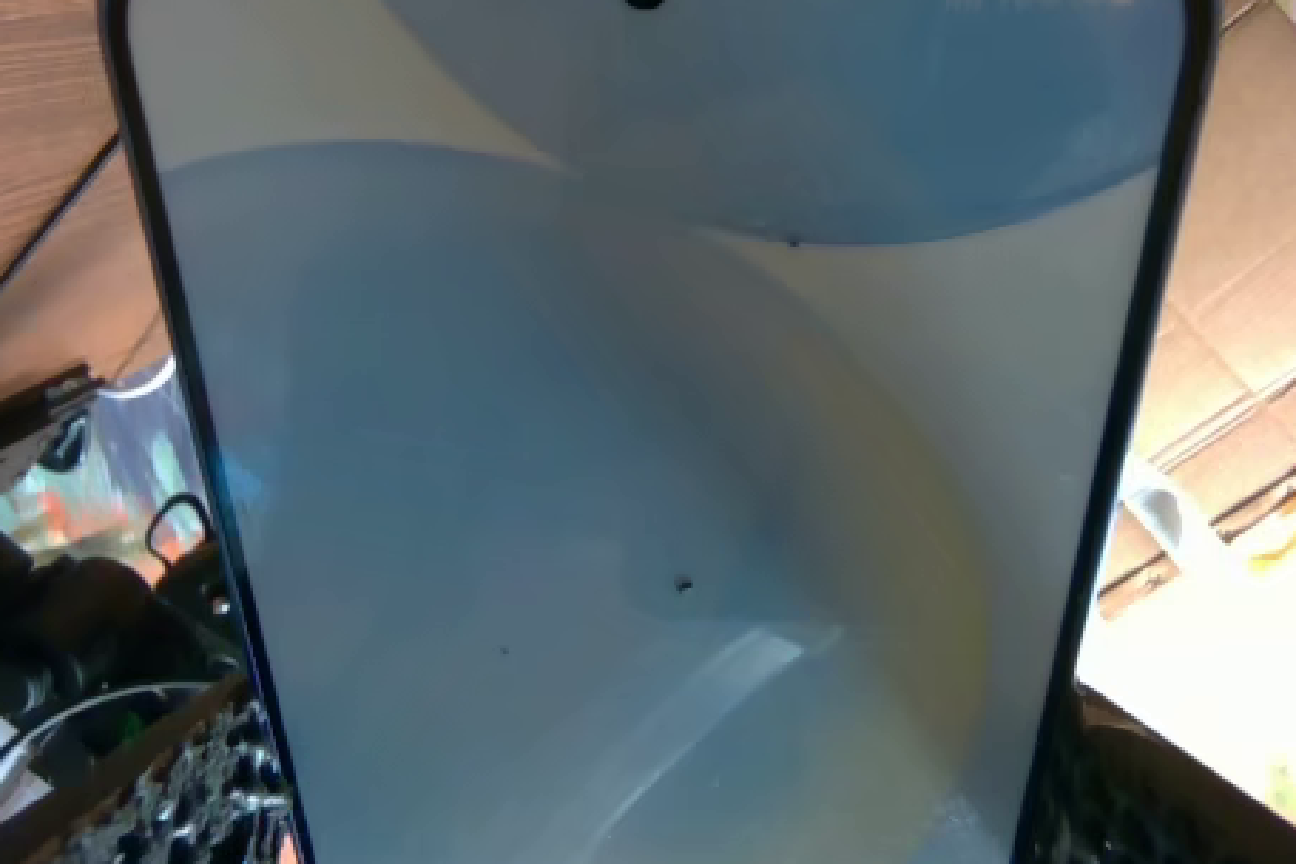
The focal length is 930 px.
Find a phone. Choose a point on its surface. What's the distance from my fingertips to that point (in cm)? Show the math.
Where the fingertips would meet: at (667, 717), depth ≈ 9.5 cm
Phone: at (657, 189), depth ≈ 6.5 cm
Forward = object depth − fingertip depth = 6.5 − 9.5 = -3.0 cm
Right of the fingertips ≈ 0.0 cm
Down from the fingertips ≈ -4.8 cm
Distance = √(forward² + right² + down²) = √((-3.0)² + 0.0² + (-4.8)²) = 5.7 cm
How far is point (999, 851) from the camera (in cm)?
9.0
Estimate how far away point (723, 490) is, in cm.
7.4
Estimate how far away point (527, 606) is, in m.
0.08
